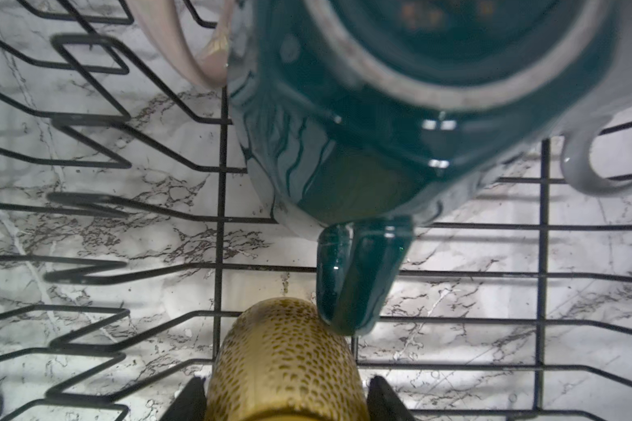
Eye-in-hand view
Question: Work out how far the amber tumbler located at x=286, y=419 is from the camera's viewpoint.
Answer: 7 cm.

